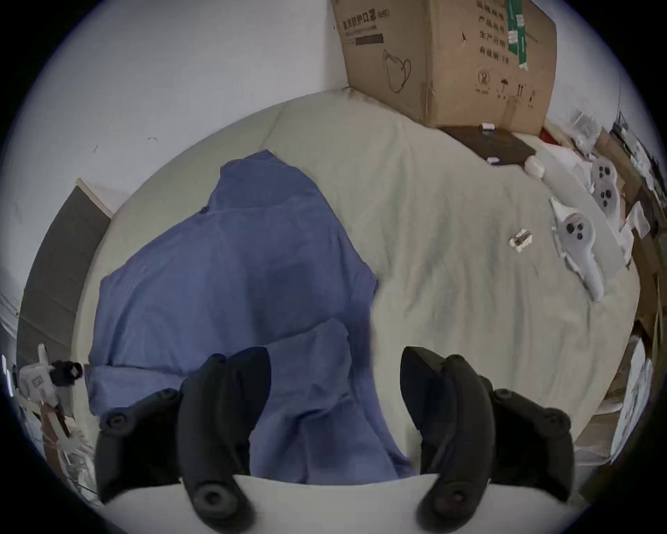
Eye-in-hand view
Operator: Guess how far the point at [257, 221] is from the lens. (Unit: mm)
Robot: 254
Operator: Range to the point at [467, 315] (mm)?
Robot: 151
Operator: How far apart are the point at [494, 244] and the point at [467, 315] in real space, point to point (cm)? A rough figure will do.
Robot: 10
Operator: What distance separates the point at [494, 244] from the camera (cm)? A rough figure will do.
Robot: 18
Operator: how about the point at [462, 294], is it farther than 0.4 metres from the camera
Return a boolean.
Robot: false
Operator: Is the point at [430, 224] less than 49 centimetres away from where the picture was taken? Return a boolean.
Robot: true
